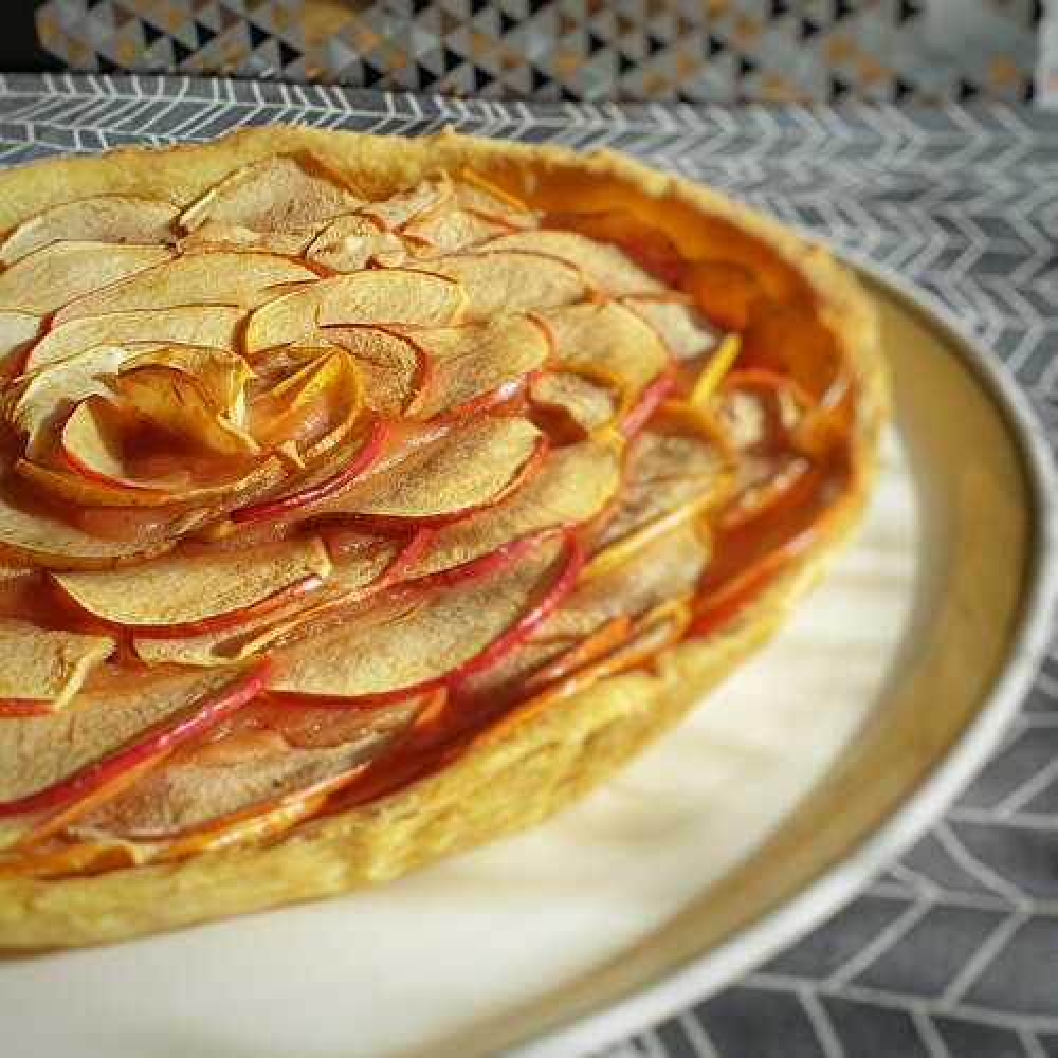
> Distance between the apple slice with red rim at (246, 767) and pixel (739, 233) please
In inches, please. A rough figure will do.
7 in
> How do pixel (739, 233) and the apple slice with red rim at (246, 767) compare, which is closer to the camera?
the apple slice with red rim at (246, 767)
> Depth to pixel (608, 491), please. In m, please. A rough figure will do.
0.41 m
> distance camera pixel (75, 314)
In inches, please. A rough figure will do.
16 in
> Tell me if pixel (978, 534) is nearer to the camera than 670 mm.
yes
